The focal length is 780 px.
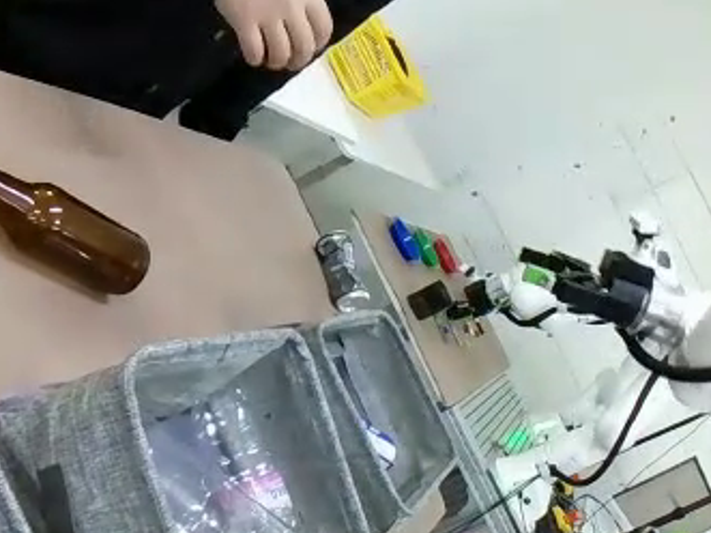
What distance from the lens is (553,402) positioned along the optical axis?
353.1cm

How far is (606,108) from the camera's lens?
3.402 metres

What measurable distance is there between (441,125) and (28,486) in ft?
11.245

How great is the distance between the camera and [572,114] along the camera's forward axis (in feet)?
11.353

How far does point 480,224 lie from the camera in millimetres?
3642

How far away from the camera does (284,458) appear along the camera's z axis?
2.172ft

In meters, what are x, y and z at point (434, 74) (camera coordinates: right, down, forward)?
(0.376, -0.938, 3.700)

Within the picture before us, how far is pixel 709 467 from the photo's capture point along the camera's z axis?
10.403 feet

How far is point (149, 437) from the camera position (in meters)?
0.573

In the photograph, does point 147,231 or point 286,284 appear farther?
point 286,284

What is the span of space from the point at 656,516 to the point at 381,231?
5.205 feet

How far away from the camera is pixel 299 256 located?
1084 mm

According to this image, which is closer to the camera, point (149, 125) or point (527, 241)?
point (149, 125)

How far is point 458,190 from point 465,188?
0.033 metres

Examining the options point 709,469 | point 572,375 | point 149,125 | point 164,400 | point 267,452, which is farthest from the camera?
point 572,375

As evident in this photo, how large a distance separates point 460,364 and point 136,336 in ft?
5.725

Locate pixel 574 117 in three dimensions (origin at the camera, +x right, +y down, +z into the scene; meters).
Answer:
(0.996, -0.704, 3.460)

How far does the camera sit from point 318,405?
666mm

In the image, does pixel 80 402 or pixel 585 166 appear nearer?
pixel 80 402

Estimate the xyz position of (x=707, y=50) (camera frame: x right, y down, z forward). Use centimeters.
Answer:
(157.7, -102.2, 322.0)

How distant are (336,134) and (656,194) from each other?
2.177m

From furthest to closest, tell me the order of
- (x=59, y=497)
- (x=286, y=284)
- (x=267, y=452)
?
(x=286, y=284), (x=267, y=452), (x=59, y=497)

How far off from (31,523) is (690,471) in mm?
2780
